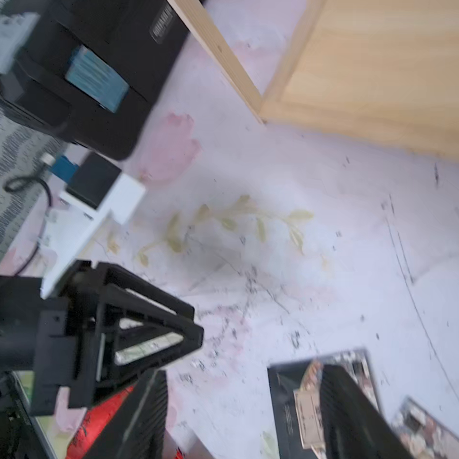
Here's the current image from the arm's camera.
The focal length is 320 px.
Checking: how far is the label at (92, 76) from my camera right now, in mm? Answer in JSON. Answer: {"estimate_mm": 411}
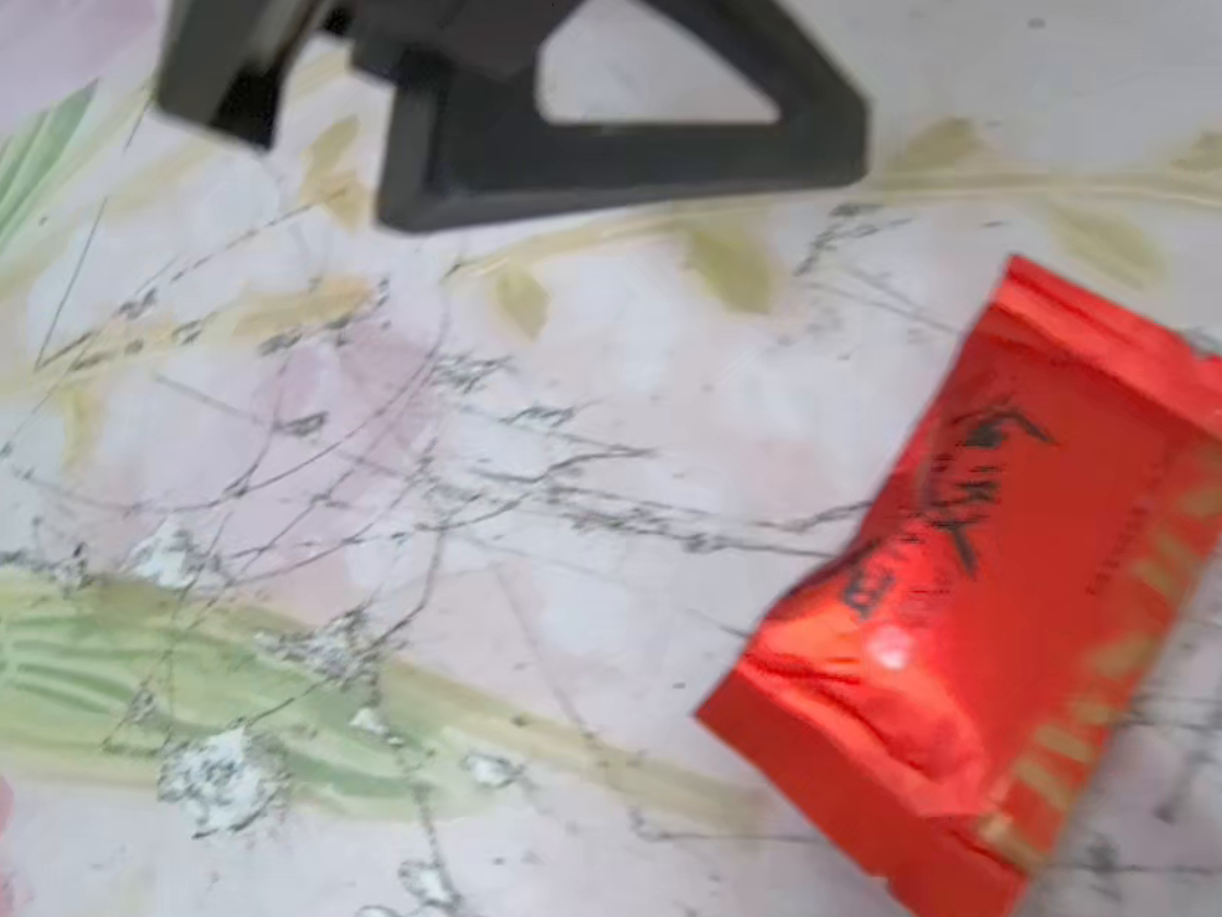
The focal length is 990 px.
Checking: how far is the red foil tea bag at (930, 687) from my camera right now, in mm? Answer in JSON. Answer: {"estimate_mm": 156}
